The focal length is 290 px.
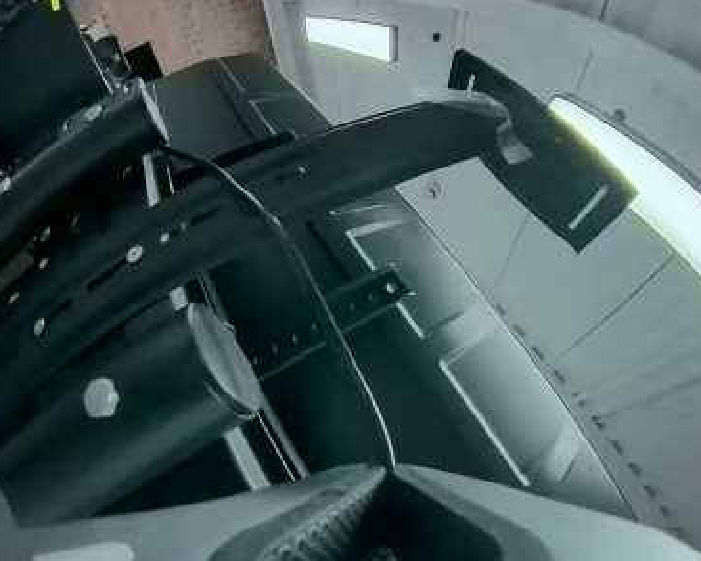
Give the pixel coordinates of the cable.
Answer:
(351, 366)

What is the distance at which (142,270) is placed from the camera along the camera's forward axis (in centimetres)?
15.5

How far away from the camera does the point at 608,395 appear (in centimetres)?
126.6

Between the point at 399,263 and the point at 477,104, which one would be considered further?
the point at 399,263

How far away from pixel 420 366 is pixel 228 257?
163 mm

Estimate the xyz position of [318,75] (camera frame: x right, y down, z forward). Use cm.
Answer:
(-39.9, -225.6, 293.2)

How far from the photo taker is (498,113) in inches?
7.72

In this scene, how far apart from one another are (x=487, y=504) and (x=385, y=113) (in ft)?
0.795

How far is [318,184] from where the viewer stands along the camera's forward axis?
6.85 inches

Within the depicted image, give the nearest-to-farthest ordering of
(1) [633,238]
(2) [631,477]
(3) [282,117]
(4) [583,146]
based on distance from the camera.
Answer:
(4) [583,146]
(3) [282,117]
(1) [633,238]
(2) [631,477]

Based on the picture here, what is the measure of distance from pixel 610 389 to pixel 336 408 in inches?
77.85

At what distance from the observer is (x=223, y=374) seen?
9.3 centimetres

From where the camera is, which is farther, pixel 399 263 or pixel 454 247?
pixel 454 247

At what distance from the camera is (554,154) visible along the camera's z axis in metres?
0.229

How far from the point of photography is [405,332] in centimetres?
23.9

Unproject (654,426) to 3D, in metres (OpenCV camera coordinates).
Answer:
(1.733, 0.781, 0.960)

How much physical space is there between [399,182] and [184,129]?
36.2 cm

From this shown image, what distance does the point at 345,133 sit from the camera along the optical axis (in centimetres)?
19.7
